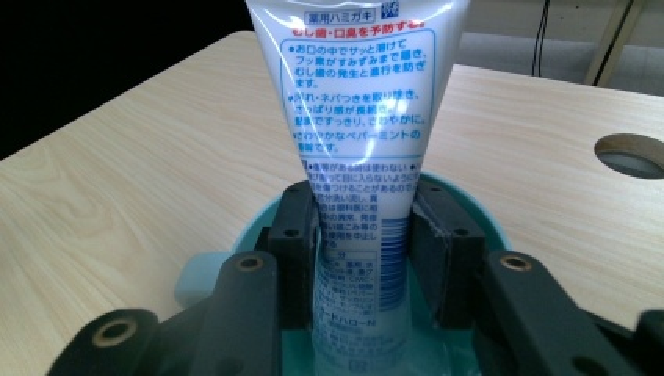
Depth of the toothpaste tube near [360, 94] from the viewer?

7.6 centimeters.

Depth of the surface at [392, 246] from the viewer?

8.6 centimeters.

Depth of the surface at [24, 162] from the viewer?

38.2 centimeters.

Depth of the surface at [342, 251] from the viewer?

8.8 centimeters.

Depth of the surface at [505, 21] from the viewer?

116.6 centimeters.

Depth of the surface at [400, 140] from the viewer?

7.7 centimeters.

